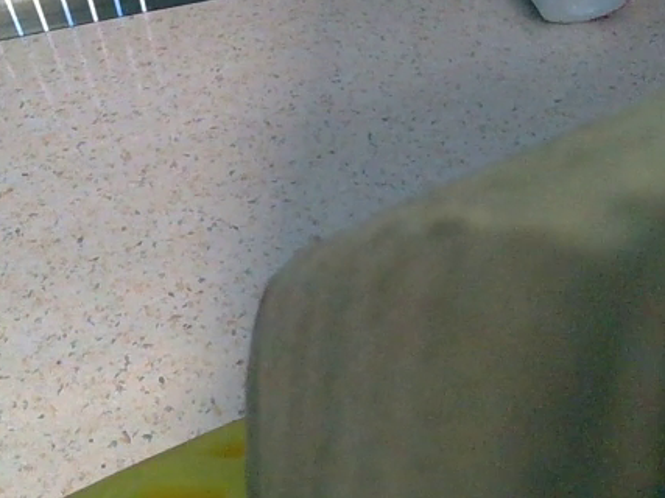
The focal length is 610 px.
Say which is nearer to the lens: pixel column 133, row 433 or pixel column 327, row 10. pixel column 133, row 433
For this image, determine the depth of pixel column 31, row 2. 403 mm
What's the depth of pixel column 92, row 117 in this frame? 369 mm
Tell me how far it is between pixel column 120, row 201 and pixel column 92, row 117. 77 mm
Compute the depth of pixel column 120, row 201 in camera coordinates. 330 mm
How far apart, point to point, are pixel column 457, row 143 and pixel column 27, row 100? 276 mm
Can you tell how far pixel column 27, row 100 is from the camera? 376 mm
